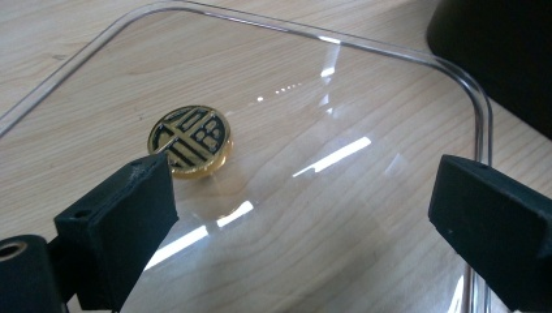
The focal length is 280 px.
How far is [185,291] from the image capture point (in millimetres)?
113

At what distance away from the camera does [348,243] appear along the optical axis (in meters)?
0.121

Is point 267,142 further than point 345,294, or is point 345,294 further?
point 267,142

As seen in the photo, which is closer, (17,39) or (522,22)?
(522,22)

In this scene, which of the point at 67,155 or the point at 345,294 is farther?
the point at 67,155

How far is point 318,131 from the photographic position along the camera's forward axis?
0.500ft

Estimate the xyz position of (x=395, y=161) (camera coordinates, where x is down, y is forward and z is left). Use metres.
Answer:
(0.002, 0.141, -0.060)

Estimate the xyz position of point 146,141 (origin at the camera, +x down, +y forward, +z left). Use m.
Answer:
(-0.008, 0.153, 0.070)

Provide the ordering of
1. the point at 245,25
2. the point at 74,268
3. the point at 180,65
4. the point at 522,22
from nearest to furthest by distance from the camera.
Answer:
the point at 74,268 < the point at 522,22 < the point at 180,65 < the point at 245,25

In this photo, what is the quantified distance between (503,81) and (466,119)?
27 mm

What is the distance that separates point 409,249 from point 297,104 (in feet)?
0.305

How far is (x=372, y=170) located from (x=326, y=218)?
0.035 m

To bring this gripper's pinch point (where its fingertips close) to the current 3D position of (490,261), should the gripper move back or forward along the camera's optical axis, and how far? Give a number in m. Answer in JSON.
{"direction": "back", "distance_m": 0.043}

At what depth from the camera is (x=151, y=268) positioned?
118mm

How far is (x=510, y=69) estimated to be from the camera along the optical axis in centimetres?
14.5

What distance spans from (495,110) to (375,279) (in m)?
0.120

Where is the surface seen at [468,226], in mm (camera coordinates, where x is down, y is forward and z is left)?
(19, 75, -52)

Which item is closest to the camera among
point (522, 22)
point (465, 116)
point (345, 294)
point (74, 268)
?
point (74, 268)

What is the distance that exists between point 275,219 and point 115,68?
0.148m

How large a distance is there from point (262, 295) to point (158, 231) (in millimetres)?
55

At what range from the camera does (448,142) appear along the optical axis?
146 millimetres

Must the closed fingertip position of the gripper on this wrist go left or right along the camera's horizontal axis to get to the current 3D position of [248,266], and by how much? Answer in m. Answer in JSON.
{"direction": "left", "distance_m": 0.021}

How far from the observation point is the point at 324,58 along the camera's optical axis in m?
0.183

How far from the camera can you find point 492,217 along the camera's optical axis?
6.8 centimetres

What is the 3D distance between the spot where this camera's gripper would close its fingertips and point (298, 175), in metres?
0.026

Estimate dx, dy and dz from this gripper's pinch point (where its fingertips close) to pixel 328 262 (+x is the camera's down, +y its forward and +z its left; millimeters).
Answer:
(36, 4, -12)

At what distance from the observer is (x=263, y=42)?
0.636 ft
